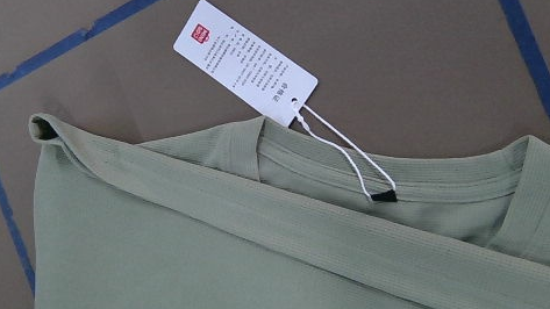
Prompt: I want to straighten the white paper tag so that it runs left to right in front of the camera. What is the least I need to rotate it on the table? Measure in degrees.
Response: 35

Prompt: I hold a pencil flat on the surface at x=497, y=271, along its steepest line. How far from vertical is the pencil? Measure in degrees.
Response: 89

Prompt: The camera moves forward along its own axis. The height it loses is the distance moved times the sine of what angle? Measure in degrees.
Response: 74

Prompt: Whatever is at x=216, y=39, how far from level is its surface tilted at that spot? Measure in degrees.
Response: 1

